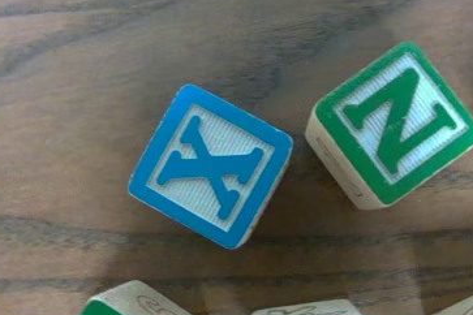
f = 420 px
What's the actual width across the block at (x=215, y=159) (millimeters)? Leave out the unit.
31
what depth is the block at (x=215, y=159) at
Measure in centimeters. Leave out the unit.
10
